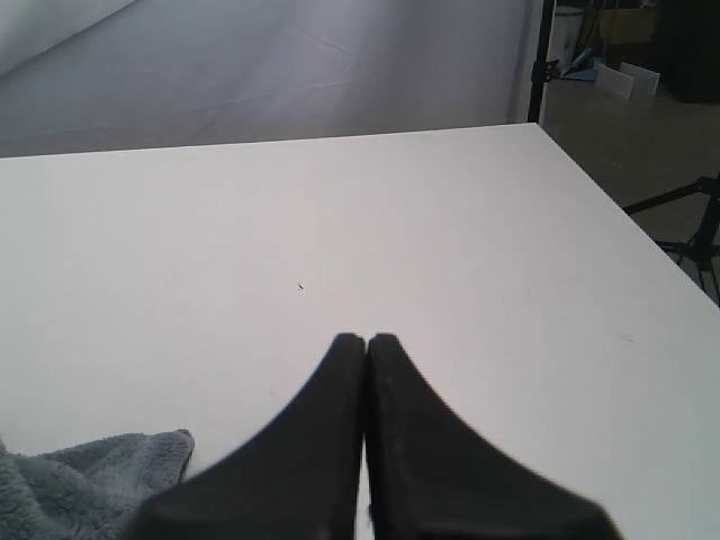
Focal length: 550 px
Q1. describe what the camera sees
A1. A dark two-fingered gripper is over a mostly bare white table with a crumpled grey cloth at the lower left, a grey fabric backdrop behind and some black stands and clutter off to the right.

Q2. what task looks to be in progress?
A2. Probably handling or folding the cloth

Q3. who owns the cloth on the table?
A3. Can't tell who owns it from a photo.

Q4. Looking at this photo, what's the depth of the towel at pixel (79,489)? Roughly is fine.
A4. About 0.24m.

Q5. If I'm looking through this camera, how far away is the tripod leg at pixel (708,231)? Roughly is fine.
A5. About 1.40m.

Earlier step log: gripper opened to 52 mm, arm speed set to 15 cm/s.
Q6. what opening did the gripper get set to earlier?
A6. 52 mm

